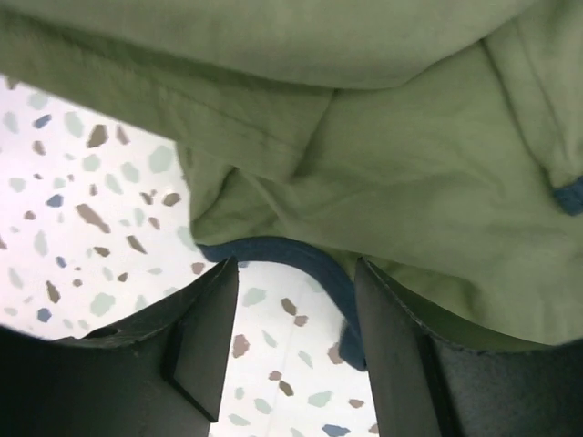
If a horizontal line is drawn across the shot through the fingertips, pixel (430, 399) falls below it.
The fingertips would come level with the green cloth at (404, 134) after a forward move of 0.08 m.
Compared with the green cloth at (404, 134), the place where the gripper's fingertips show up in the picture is lower.
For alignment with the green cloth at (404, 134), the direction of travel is right.
